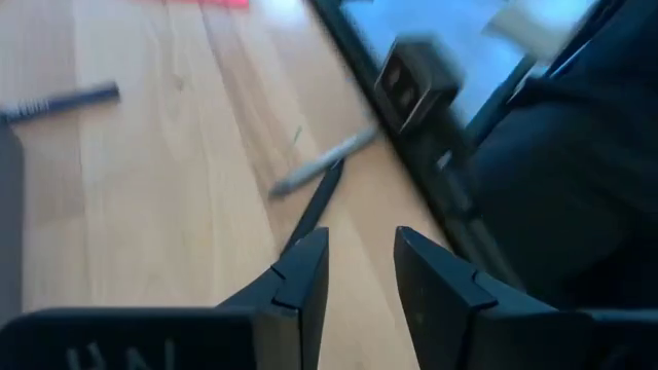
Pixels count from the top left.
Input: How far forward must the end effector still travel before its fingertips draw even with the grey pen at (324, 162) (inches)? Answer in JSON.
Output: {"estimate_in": 4.6}
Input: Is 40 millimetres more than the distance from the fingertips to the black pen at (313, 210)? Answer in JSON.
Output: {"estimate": false}
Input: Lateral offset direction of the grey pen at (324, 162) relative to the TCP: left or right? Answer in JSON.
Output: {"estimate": "left"}
